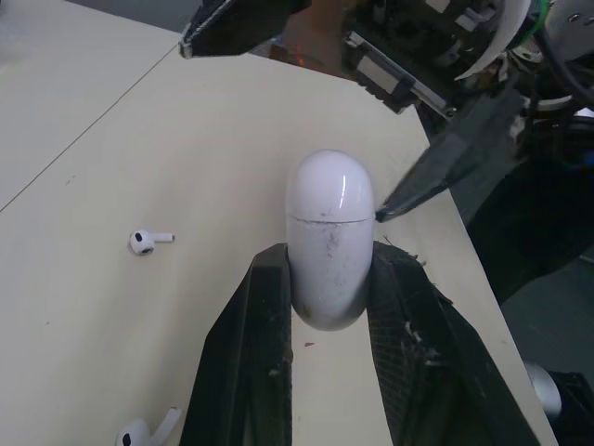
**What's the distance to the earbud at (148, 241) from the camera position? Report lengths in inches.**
9.7 inches.

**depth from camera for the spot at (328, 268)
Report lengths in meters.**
0.079 meters.

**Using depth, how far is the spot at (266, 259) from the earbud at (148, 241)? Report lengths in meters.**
0.189 meters.

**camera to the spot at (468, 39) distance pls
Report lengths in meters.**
0.127 meters.

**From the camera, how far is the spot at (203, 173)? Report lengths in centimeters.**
33.3 centimeters.

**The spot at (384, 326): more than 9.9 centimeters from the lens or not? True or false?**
False.

